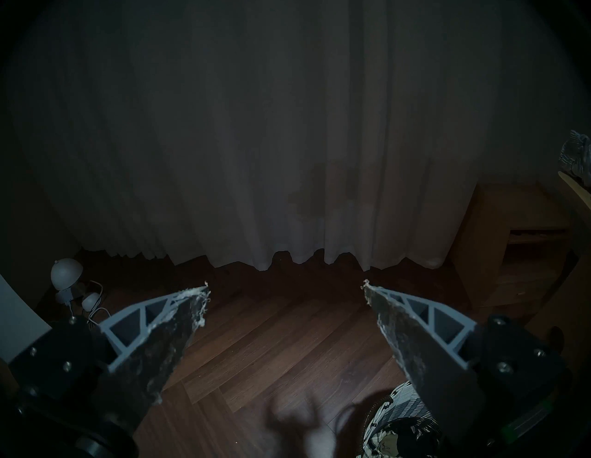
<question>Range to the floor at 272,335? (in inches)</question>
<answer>33.6in.</answer>
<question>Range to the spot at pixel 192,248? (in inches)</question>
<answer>46.1in.</answer>
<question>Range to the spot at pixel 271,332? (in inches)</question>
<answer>34.0in.</answer>
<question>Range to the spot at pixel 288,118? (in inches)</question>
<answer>28.0in.</answer>
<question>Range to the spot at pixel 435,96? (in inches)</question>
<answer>24.3in.</answer>
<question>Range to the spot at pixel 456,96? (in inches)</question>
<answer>24.0in.</answer>
